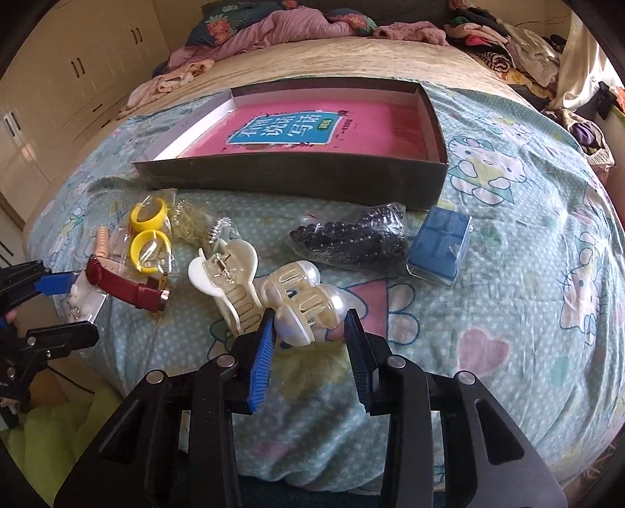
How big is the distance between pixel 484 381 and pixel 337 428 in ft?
0.271

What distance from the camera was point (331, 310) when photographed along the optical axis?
4.44 inches

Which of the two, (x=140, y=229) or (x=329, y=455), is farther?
(x=140, y=229)

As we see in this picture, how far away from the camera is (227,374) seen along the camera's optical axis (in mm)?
71

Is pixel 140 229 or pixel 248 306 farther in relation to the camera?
pixel 140 229

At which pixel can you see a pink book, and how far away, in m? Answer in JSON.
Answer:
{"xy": [313, 129], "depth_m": 0.232}

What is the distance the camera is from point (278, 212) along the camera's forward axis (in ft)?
0.588

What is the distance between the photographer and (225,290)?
0.403 feet

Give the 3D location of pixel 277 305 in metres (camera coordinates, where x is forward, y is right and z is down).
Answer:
(0.119, -0.016, 0.025)

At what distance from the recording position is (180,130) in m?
0.256

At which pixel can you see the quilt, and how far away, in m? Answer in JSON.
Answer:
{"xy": [508, 242], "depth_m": 0.128}

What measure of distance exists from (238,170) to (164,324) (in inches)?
5.04

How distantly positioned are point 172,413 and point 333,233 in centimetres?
11.8

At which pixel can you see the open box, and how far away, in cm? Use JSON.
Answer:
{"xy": [297, 174], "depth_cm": 16.2}

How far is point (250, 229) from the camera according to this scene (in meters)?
0.177

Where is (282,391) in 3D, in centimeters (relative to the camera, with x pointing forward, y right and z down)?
(11.3, -1.5, 7.2)

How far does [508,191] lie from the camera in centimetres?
15.3

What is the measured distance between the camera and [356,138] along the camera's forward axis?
214mm

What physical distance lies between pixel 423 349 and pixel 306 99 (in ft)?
1.144

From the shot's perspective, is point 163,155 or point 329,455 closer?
point 329,455
